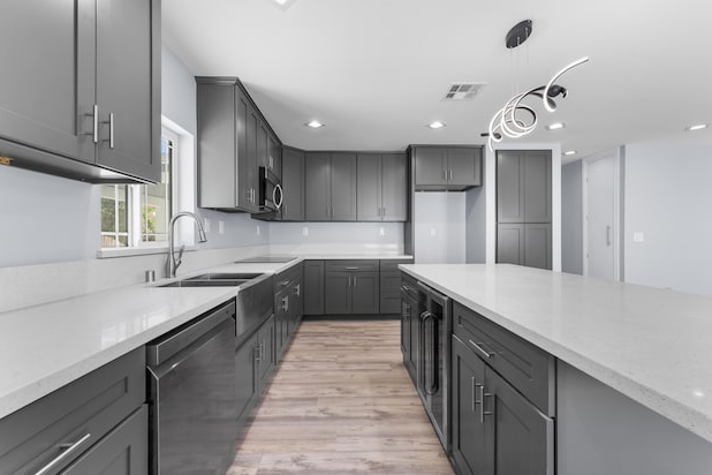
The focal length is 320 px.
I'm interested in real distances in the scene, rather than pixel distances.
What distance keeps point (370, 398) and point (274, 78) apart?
2.59 meters

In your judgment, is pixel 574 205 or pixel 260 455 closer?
pixel 260 455

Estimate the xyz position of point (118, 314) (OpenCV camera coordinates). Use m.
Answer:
(-0.80, 0.26, 1.07)

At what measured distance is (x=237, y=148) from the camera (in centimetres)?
260

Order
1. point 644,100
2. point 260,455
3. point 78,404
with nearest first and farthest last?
point 78,404
point 260,455
point 644,100

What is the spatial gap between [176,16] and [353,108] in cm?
172

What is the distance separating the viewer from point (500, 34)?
2027 mm

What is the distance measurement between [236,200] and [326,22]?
1416 mm

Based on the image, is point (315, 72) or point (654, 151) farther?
point (654, 151)

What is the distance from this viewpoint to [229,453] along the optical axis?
1495 mm

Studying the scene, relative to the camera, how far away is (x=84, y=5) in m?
1.05

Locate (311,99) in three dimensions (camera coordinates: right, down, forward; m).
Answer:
(-0.42, -1.30, 3.02)

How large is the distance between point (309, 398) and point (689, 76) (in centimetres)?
396

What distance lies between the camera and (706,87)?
2824 millimetres

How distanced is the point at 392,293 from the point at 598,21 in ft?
11.3

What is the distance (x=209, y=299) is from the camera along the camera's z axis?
1.31 m

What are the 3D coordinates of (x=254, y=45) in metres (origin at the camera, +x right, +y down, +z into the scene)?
(-0.68, -1.28, 2.14)

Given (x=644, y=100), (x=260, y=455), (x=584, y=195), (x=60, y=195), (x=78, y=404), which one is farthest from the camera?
(x=584, y=195)

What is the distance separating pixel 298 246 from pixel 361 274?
4.00 ft

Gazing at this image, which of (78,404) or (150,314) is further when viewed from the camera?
(150,314)

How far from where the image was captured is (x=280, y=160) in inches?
178

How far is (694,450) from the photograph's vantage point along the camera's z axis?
2.06ft

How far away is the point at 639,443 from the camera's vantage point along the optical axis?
69 centimetres
